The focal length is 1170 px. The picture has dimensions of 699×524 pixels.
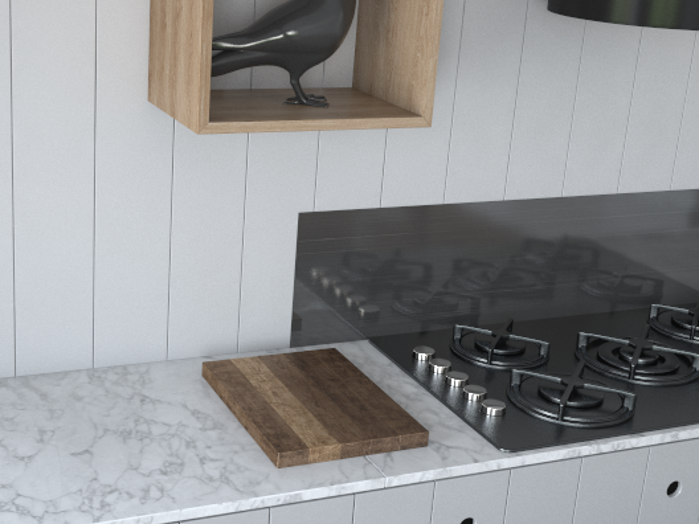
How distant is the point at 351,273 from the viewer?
2488 millimetres

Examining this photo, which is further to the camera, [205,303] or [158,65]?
[205,303]

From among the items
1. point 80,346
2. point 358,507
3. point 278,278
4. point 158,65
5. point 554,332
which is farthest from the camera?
point 554,332

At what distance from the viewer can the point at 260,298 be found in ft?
7.92

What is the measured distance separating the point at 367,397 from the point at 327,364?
6.4 inches

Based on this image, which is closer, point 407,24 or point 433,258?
point 407,24

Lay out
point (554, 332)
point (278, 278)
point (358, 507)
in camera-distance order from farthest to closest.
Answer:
point (554, 332)
point (278, 278)
point (358, 507)

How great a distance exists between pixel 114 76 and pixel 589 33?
1.05 m

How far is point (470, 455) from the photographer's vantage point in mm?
2074

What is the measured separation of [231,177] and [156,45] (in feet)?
1.06

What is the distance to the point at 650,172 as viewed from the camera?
109 inches

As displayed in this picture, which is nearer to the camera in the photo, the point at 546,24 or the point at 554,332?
the point at 546,24

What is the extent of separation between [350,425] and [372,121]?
21.3 inches

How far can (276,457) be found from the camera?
1.97 metres

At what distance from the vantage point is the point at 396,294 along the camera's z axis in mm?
2554

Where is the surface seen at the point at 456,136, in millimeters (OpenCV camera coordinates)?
(224, -265, 2496)

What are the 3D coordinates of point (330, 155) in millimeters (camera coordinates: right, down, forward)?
(-41, -217, 2381)

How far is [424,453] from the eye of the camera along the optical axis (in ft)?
6.79

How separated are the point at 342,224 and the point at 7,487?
3.00 feet

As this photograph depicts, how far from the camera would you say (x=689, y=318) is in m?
2.77

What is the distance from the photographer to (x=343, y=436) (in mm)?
2042

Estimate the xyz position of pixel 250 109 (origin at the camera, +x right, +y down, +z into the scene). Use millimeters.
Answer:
(-176, -271, 2063)

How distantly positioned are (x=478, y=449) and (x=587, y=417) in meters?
0.25
